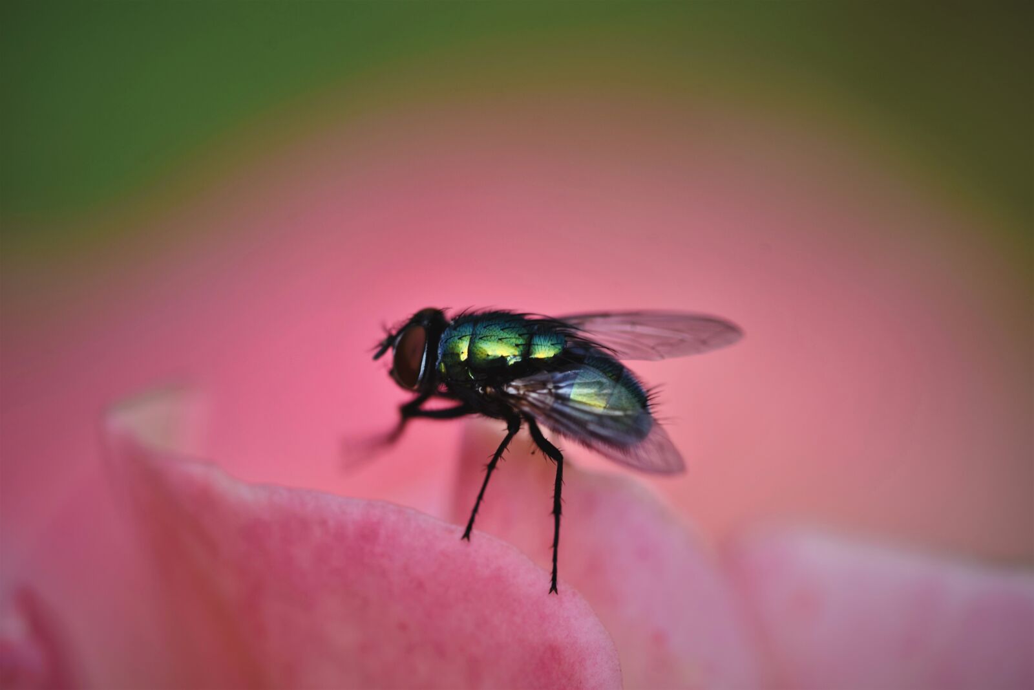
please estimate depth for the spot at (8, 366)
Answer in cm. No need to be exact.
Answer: 5 cm
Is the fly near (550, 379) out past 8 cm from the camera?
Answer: no
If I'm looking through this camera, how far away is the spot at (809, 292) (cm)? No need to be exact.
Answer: 5 cm
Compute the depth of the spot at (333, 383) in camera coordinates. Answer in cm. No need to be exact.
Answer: 5 cm
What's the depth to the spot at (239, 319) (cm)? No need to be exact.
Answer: 5 cm
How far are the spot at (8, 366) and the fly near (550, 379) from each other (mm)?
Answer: 19 mm
